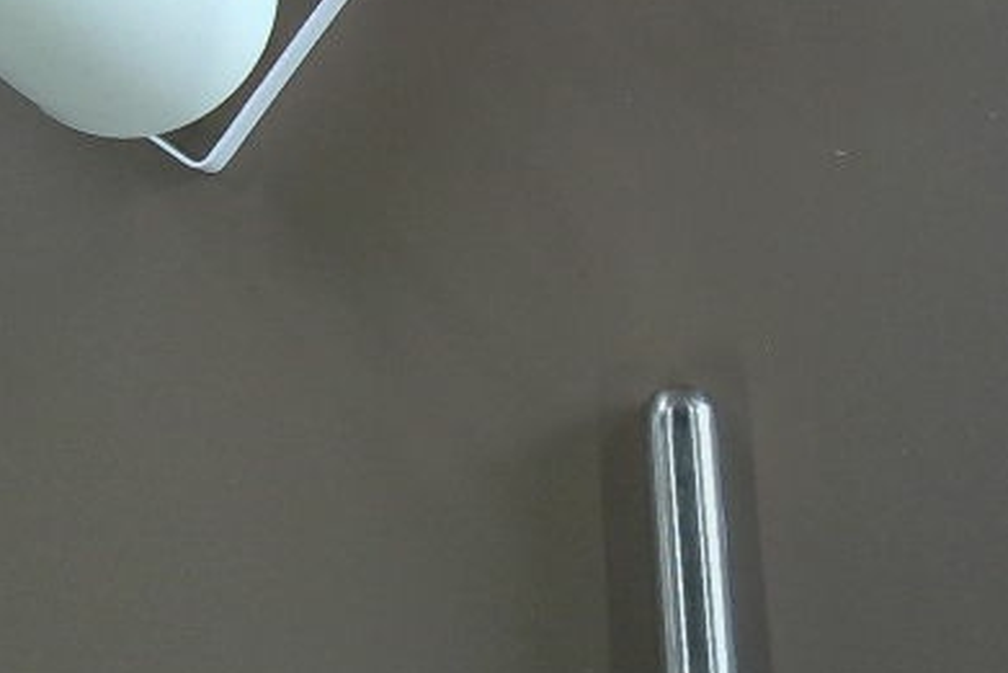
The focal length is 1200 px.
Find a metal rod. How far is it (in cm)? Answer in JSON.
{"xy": [692, 522], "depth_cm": 36.3}
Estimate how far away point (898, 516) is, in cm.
37.9
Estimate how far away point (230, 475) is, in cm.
38.0
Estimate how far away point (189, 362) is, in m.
0.38
